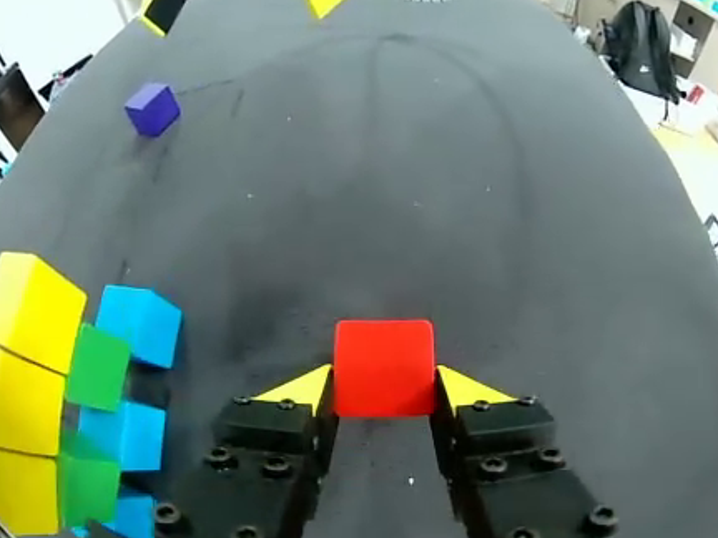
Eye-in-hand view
[request] Suppose I flip the picture like a mirror. Where does the green cube seen at (98, 356) land relative to the red cube seen at (384, 356): right or left?
[reply] Right
[request] When a scanner sweeps this picture from top to bottom, does it reach the purple cube seen at (152, 107) earlier than the green cube seen at (98, 356)?
[reply] Yes
[request] Would a person facing the camera see the blue cube seen at (137, 314) to the right of the red cube seen at (384, 356)?
[reply] Yes
[request] If you cut the picture in two and binned the half without the purple cube seen at (152, 107), which half, left or right, did you bin?
[reply] Right
[request] Switching sharp focus from the blue cube seen at (137, 314) to the purple cube seen at (152, 107), should the focus distance move nearer or farther?
[reply] Farther
